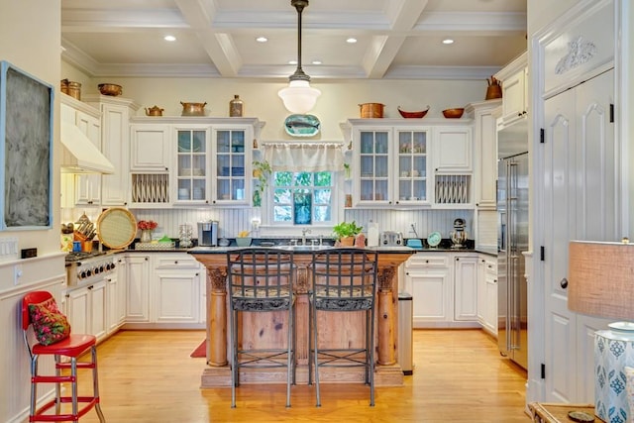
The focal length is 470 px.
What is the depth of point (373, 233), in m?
5.770
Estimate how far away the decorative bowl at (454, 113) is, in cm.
616.8
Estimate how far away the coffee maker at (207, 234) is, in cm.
618.4
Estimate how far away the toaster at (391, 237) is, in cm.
624.6
